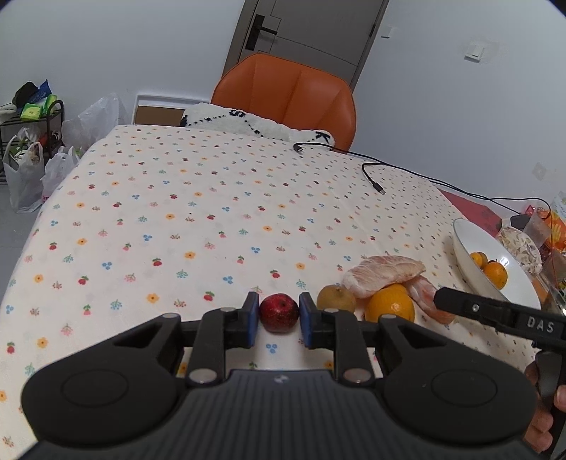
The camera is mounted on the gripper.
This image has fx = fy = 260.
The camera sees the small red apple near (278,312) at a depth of 14.3 centimeters.
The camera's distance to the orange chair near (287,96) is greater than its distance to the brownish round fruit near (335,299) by 63.7 centimeters.
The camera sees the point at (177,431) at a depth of 3.9 centimeters.
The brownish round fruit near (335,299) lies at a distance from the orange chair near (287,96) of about 82.4 centimeters.
